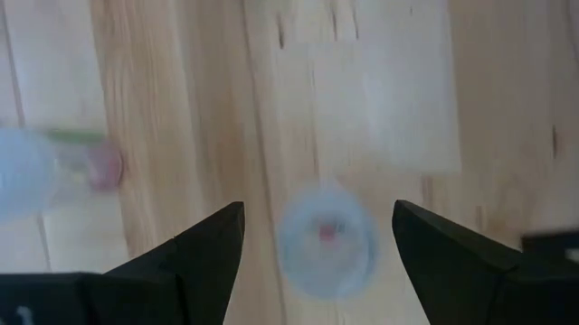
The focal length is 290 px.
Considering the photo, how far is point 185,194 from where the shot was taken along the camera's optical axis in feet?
0.497

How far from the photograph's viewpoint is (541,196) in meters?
0.144

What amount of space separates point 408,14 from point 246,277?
0.154m

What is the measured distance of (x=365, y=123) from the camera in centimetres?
14.5

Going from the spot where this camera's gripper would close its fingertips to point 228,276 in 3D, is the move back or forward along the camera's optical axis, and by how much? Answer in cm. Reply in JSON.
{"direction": "back", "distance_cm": 2.2}

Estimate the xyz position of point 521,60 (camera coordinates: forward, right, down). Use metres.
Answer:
(0.141, 0.111, -0.051)

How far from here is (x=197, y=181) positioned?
15.1 cm

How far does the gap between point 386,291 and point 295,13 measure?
14.6 cm

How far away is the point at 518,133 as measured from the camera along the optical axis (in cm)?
14.3

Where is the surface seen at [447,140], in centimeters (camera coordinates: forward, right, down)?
(14.4, 7.7, -1.3)

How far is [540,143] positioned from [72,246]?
24.4 centimetres

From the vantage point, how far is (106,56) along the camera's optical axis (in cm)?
14.8

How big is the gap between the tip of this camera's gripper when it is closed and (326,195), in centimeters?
4.0

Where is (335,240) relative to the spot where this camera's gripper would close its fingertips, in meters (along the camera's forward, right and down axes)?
(0.041, 0.012, 0.019)

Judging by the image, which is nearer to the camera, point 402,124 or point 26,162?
point 26,162

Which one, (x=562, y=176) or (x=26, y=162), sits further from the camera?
(x=562, y=176)

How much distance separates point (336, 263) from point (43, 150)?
133mm

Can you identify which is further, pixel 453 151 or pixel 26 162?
pixel 453 151

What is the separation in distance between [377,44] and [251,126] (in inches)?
2.90

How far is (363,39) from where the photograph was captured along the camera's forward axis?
143 mm

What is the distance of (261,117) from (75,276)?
0.386 feet

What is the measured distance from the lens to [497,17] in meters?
0.140

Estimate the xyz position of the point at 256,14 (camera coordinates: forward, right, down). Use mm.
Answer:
(144, -17, -74)

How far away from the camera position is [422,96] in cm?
14.4

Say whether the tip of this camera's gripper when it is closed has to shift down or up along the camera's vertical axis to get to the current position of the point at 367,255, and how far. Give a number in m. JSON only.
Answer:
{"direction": "down", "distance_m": 0.027}
